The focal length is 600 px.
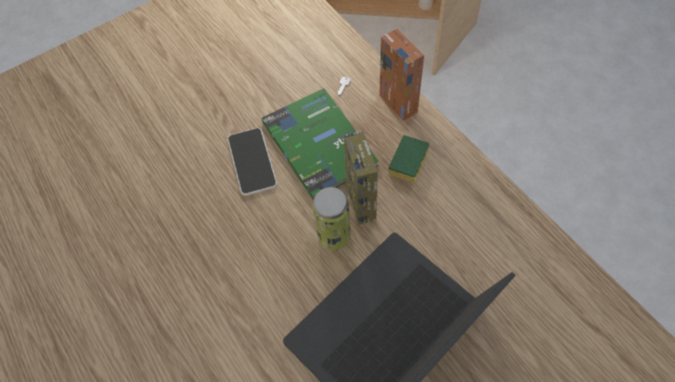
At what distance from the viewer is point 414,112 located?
132.2cm

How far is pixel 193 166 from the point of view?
4.216 ft

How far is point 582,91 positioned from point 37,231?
6.670ft

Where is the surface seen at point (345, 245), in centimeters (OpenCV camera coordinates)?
(1.5, 10.5, 116.5)

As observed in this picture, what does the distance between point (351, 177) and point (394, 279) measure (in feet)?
0.675

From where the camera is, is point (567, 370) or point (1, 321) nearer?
point (567, 370)

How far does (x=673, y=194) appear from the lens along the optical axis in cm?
215.3

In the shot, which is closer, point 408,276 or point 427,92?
point 408,276

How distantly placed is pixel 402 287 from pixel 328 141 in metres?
0.358

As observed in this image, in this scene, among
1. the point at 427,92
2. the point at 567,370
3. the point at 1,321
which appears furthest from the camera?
the point at 427,92

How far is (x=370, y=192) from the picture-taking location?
1100mm

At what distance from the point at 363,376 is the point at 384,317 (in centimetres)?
11.3

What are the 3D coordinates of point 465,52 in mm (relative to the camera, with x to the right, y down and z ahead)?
(536, -580, 2534)

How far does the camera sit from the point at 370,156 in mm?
1061

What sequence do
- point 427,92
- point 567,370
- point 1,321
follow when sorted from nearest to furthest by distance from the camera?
point 567,370 < point 1,321 < point 427,92

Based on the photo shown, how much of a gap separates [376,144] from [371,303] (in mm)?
361

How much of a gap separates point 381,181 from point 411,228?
121 millimetres

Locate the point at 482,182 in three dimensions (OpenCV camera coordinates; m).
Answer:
(0.297, -0.017, 1.234)

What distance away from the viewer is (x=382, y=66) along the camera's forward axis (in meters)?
1.270

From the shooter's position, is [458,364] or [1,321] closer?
[458,364]

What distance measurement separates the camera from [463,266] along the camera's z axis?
1144mm

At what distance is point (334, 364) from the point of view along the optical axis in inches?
41.26

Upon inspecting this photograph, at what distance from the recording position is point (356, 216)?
1202mm
